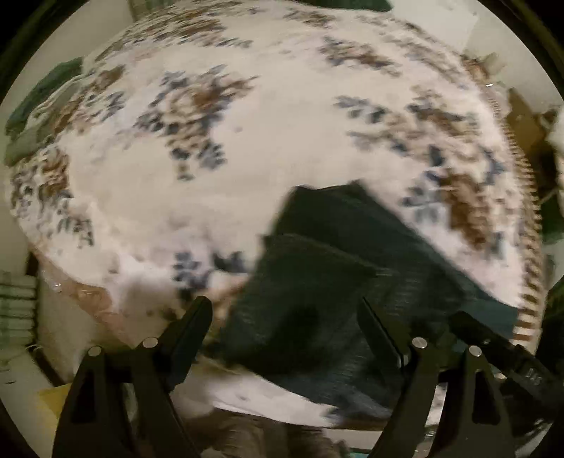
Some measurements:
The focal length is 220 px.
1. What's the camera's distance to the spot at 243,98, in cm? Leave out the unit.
26.2
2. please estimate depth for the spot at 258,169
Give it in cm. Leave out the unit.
23.1
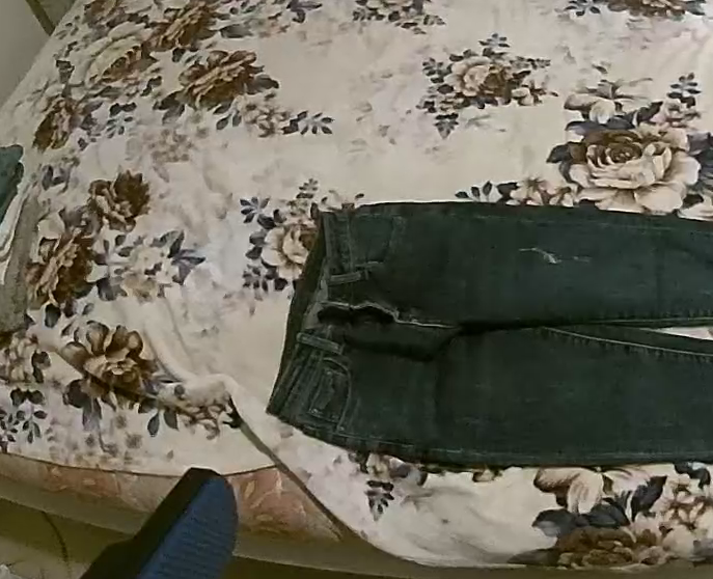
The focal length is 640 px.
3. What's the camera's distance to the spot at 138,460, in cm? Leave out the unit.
79.7
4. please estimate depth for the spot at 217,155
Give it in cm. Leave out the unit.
98.1
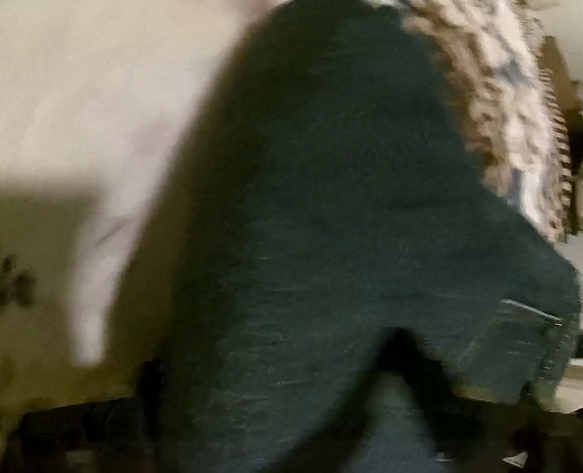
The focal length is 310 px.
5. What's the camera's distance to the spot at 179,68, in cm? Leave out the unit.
8.2
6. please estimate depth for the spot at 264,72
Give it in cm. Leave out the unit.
9.2
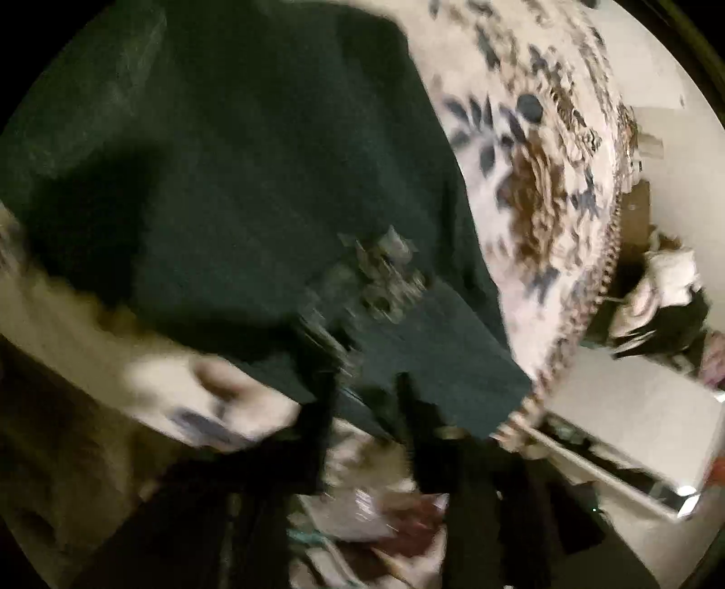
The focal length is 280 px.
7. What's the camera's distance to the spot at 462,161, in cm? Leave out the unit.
15.4
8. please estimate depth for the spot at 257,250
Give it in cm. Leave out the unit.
12.0
